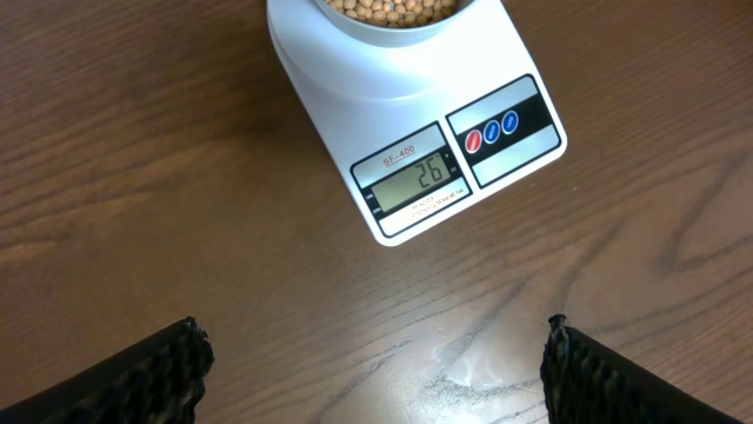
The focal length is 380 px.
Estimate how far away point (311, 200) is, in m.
0.271
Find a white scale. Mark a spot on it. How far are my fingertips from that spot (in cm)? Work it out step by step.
Where the fingertips would meet: at (376, 348), depth ≈ 9.5 cm
White scale: at (432, 112), depth ≈ 25.5 cm
Forward = object depth - fingertip depth = 25.5 - 9.5 = 16.0 cm
Right of the fingertips ≈ 3.5 cm
Down from the fingertips ≈ -10.0 cm
Straight-line distance = √(forward² + right² + down²) = √(16.0² + 3.5² + (-10.0)²) = 19.2 cm
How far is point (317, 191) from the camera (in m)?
0.272
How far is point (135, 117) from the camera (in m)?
0.267
